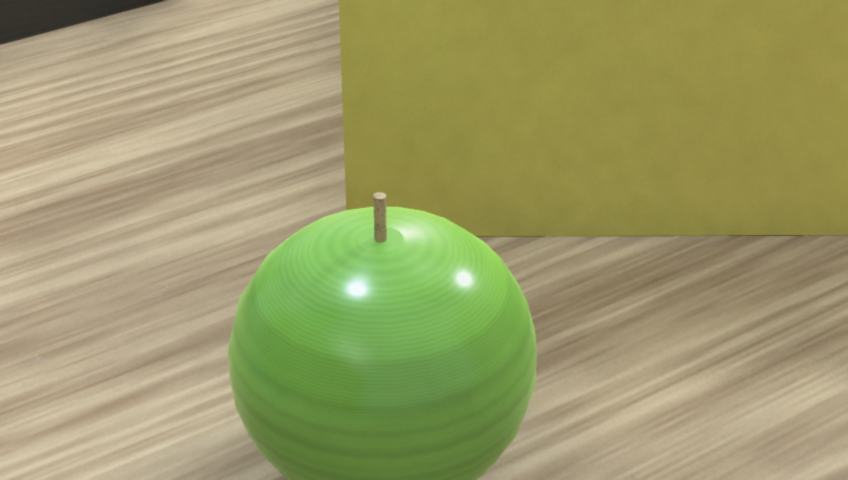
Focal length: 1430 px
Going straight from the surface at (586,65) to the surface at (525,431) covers 9.6 centimetres.
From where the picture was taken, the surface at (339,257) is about 27.9 centimetres away.
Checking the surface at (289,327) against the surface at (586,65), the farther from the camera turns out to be the surface at (586,65).
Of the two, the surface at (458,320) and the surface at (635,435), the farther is the surface at (635,435).
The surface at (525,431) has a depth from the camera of 32.4 centimetres.
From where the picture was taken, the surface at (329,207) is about 40.2 centimetres away.
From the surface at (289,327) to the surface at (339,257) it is 1.7 centimetres.
